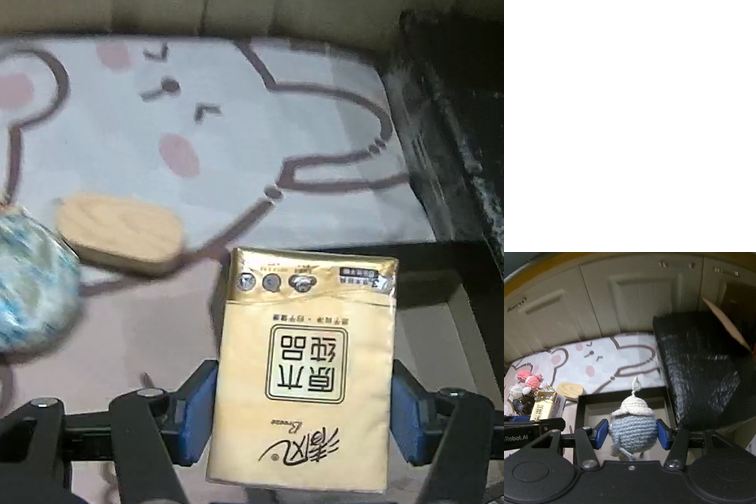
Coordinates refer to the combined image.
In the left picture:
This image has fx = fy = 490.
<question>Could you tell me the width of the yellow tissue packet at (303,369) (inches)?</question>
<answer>about 1.8in</answer>
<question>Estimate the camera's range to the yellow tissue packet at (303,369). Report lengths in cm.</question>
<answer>about 12.7cm</answer>
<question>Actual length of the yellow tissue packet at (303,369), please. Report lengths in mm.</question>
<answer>about 65mm</answer>
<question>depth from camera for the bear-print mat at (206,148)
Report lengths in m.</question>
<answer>about 0.367m</answer>
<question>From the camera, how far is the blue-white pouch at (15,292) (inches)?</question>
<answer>about 10.2in</answer>
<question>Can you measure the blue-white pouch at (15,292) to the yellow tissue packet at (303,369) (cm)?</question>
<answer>about 22.1cm</answer>
